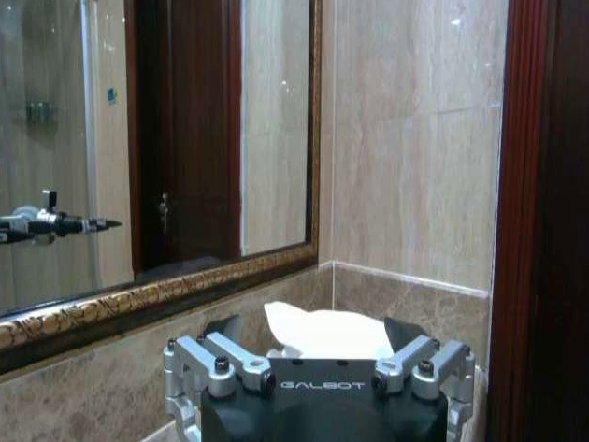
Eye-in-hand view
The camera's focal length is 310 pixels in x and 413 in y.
1. What's the range from the camera to point (42, 335)? Measure in metres.
The range from the camera to point (42, 335) is 0.336 m.
2. Would point (423, 80) be farther from the viewpoint than point (242, 240)?
no
3. For this image, determine the depth of point (473, 62). Measure in metres.
Point (473, 62) lies at roughly 0.648 m from the camera.
4. Quick one: depth of point (498, 418)? Measure in metres.
Relative to the camera, point (498, 418) sits at a depth of 0.618 m.
